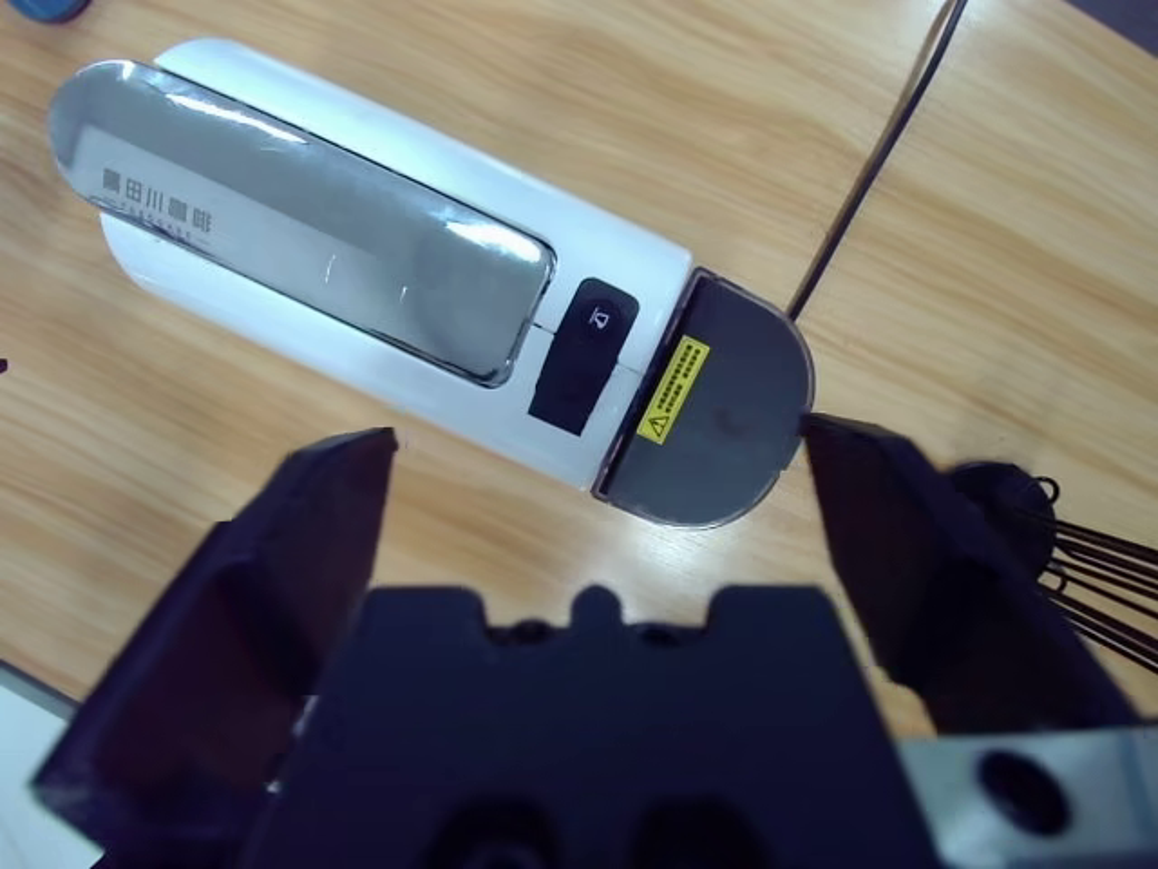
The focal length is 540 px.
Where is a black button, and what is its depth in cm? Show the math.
Location: (581, 361)
Edges: (552, 424), (613, 287)
Size in the image = sqrt((613 - 552)^2 + (424 - 287)^2) = 150 px
True size ≈ 4.8 cm
Depth = focal length * true size / size in the image = 540 * 4.8 / 150 = 17.3 cm
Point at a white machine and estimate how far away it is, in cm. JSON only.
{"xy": [512, 315], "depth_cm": 17.1}
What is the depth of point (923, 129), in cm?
36.4
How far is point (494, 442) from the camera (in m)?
0.188
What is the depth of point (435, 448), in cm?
40.3
